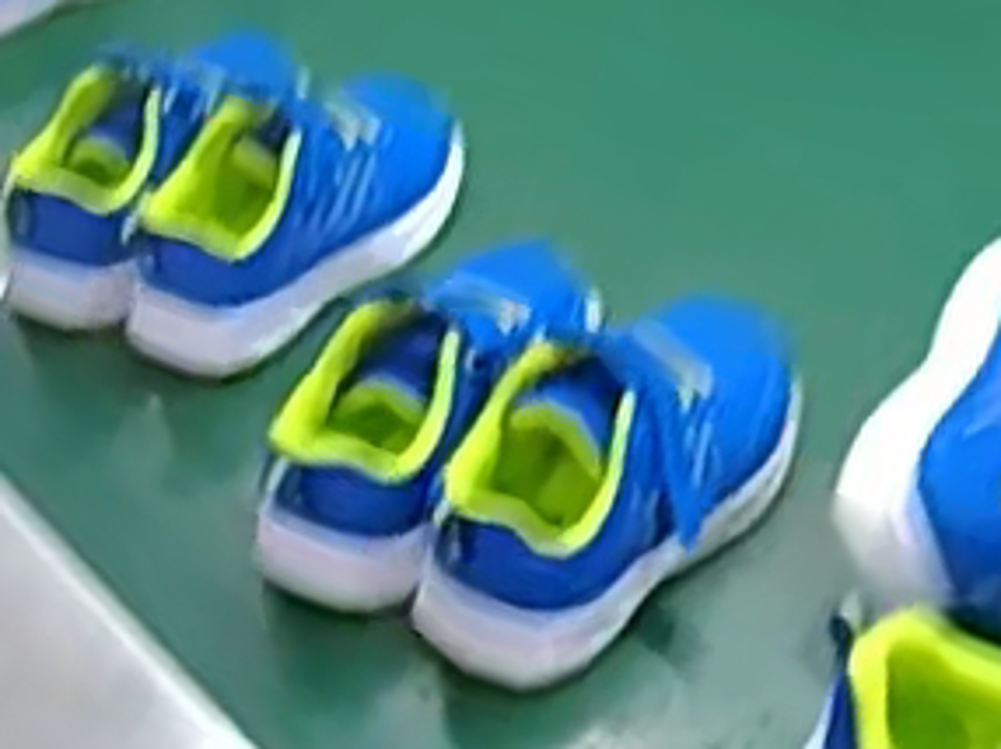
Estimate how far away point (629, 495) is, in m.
0.632
